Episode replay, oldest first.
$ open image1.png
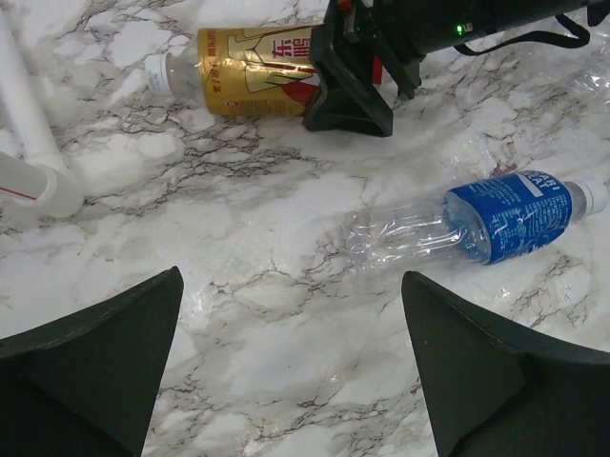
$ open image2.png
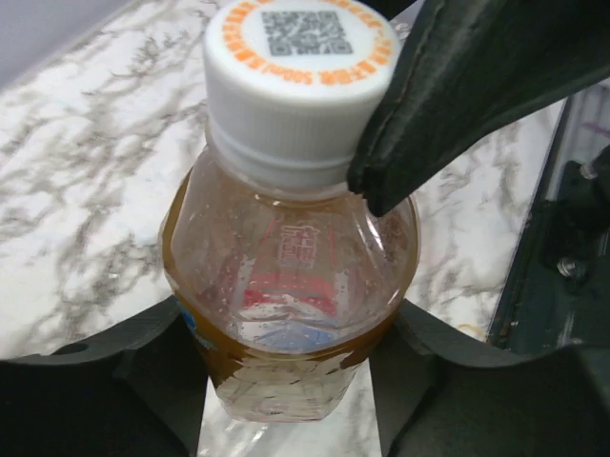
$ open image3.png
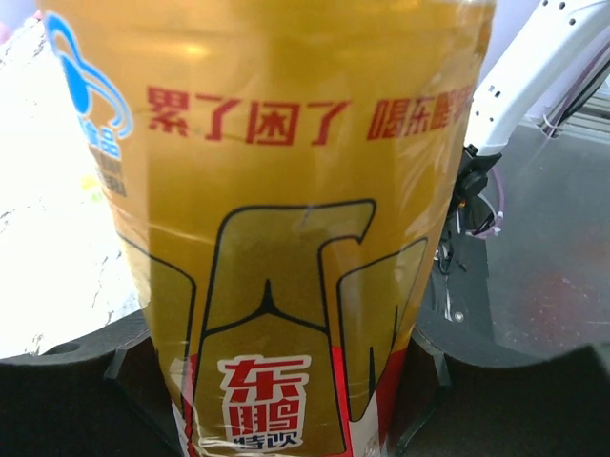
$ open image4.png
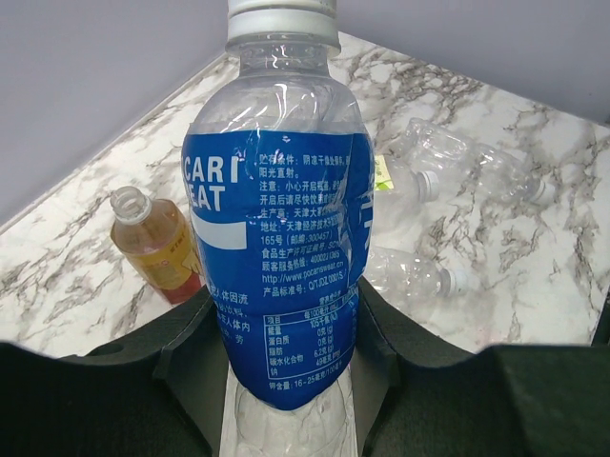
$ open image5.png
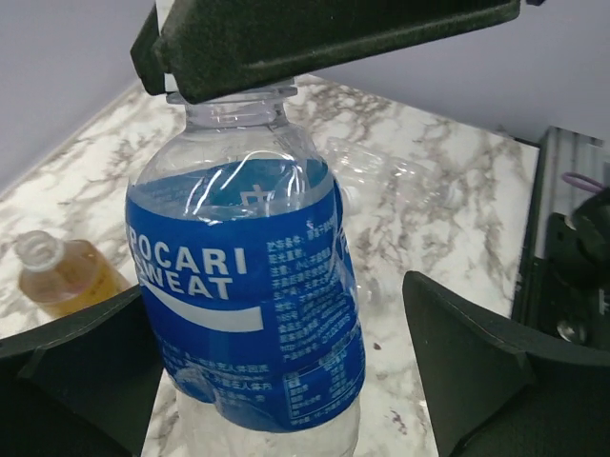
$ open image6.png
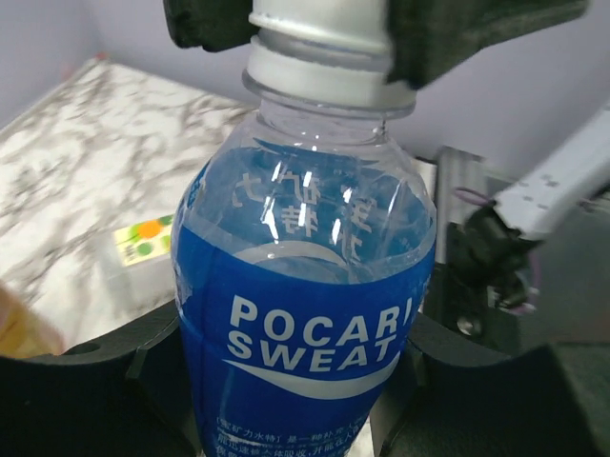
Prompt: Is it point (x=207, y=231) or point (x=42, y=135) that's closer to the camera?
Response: Point (x=207, y=231)

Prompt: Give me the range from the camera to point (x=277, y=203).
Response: 6.6 centimeters

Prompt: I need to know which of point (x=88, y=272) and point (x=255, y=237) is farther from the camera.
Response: Point (x=88, y=272)

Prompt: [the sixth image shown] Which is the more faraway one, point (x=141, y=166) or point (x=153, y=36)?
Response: Point (x=153, y=36)

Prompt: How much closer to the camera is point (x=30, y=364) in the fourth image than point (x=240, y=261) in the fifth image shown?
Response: 3.9 centimeters

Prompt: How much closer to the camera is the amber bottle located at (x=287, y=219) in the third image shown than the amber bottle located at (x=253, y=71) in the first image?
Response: 21.5 centimeters

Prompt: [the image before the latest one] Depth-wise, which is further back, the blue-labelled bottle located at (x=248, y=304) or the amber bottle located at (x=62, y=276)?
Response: The amber bottle

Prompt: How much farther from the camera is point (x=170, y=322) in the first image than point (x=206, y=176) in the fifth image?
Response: 5.5 centimeters

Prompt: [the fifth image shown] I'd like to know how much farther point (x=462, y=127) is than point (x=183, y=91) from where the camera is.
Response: 59.7 centimeters

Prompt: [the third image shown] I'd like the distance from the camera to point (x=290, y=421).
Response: 7.9 centimeters

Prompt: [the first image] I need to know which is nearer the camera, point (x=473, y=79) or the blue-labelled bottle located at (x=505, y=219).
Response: The blue-labelled bottle located at (x=505, y=219)

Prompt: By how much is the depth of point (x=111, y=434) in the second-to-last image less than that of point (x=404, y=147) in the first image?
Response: 23.7 centimeters

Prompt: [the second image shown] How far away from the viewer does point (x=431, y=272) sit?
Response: 46.3 centimeters

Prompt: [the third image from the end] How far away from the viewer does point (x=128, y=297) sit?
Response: 46.4 centimeters

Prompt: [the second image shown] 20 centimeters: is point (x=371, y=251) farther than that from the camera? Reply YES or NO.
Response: NO

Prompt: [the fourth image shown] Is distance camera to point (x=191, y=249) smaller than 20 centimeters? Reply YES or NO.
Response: NO

